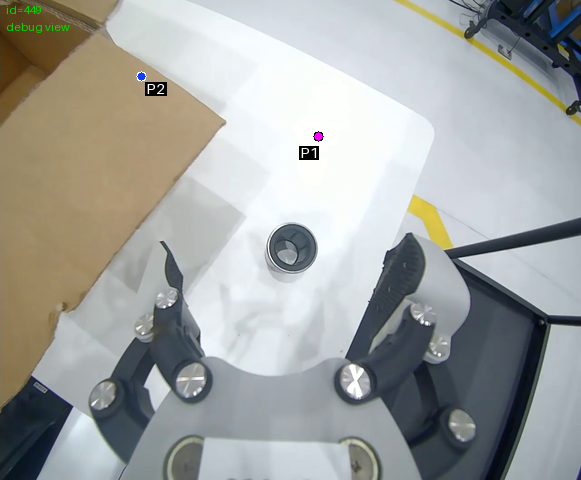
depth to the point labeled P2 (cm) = 14
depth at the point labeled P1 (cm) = 32
